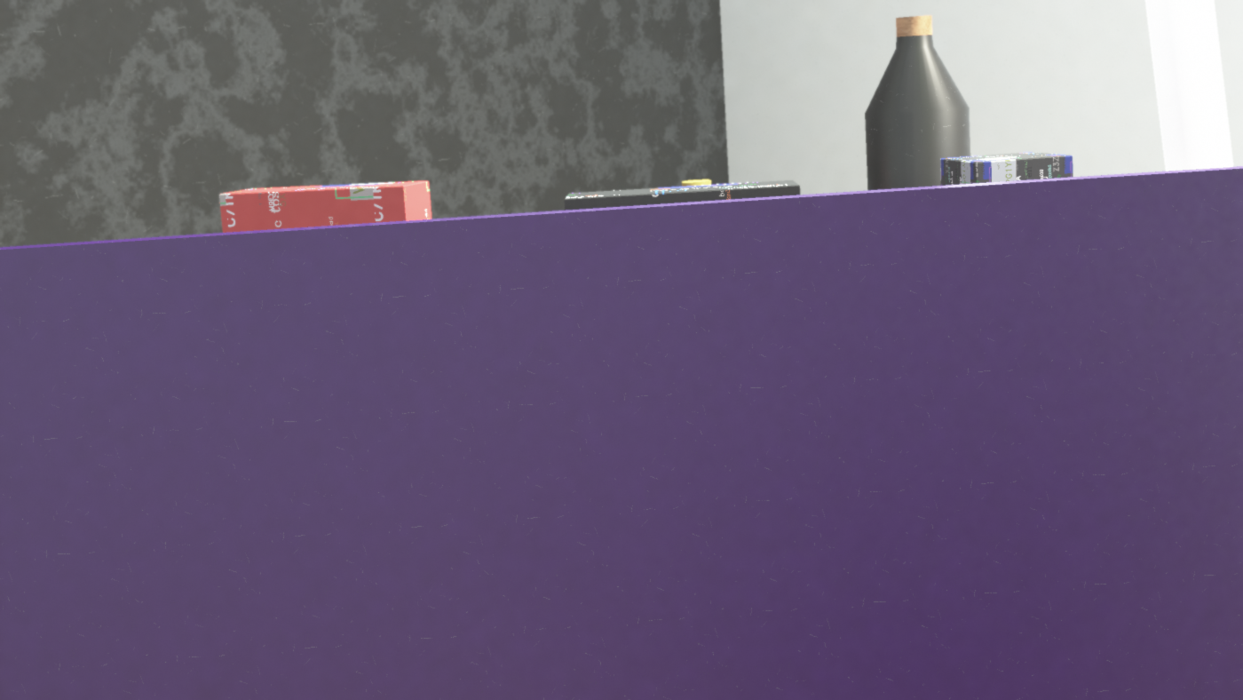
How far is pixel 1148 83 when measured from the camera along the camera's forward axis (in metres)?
4.395

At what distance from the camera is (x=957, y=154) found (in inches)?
57.05

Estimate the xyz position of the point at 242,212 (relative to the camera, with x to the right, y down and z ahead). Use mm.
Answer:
(-314, -114, 1437)

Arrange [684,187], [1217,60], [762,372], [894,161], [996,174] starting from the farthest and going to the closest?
[1217,60] > [894,161] > [684,187] > [996,174] > [762,372]

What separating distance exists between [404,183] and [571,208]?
184mm

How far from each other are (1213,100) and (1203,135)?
0.034m

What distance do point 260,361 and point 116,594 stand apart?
0.170 m

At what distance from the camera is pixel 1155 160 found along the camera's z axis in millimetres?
4412

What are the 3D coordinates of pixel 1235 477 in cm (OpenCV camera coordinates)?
(39.1, 8.1, 110.3)

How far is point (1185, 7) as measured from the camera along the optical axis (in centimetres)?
160.9

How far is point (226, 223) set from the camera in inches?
56.80

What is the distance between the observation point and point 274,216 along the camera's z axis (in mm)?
1430

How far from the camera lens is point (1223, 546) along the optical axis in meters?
1.110

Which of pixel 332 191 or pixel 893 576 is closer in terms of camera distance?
pixel 893 576

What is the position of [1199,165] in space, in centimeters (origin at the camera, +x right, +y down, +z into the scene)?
(54.0, -17.2, 161.9)

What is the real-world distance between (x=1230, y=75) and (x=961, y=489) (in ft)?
11.383

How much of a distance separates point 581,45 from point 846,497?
4.117 metres

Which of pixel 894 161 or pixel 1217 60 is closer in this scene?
pixel 894 161

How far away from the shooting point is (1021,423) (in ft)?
3.568

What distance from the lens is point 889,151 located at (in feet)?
4.760

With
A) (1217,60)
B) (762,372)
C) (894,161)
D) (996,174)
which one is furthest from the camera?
(1217,60)

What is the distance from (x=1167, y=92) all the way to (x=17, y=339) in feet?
3.551
